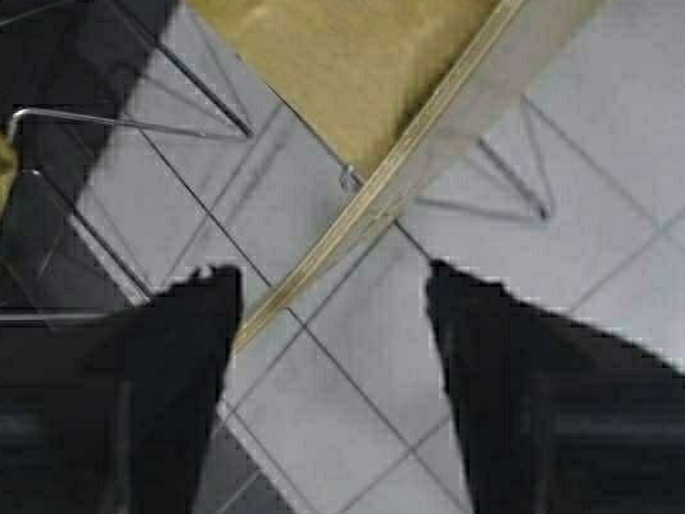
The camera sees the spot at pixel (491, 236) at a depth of 118 centimetres.
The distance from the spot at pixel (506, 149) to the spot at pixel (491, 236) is 13 centimetres.
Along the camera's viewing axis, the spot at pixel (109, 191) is 160 centimetres out.
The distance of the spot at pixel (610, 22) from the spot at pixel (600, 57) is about 5 centimetres.
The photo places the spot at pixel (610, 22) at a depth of 101 centimetres.
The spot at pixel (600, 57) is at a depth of 103 centimetres.
